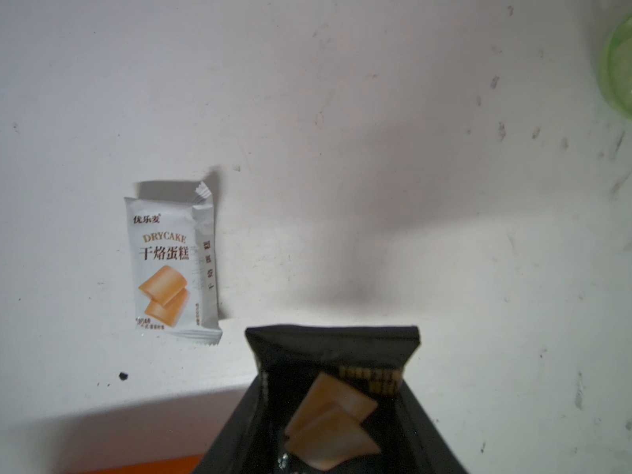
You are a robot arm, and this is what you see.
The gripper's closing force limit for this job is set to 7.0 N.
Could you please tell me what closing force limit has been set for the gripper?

7.0 N

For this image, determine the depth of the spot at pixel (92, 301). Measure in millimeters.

~179mm.

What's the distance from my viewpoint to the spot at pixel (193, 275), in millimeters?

~153mm.

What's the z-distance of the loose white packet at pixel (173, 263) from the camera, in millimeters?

~155mm.

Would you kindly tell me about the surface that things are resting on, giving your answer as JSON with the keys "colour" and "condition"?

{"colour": "white", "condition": "scuffed, with dark marks"}

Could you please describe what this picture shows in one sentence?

A white packet labelled "DRYCAKE" lies on a scuffed white surface, while a dark packet with a picture of similar cakes is at the gripper near the bottom, with a bit of something orange at the lower edge and a green object at the upper right.

